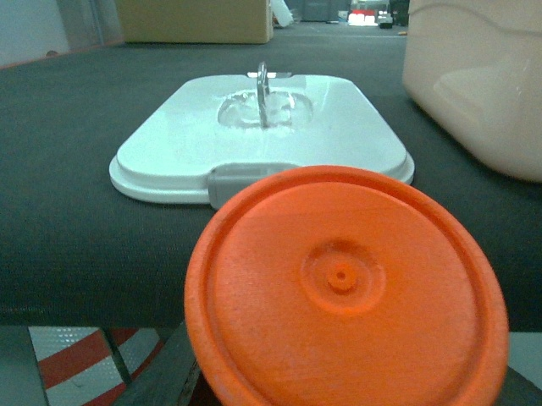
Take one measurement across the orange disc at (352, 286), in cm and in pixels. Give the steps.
Real size: about 5.7 cm
Opposite edges: (185, 286), (498, 286)
Size in the image = 498 - 185 = 313 px
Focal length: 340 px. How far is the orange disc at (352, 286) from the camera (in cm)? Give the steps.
Distance = focal length * real size / size in the image = 340 * 5.7 / 313 = 6.2 cm
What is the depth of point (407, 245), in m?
0.065
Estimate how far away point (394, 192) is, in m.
0.069
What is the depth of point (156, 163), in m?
0.249
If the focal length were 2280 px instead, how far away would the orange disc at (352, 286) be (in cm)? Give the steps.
Distance = focal length * real size / size in the image = 2280 * 5.7 / 313 = 41.5 cm
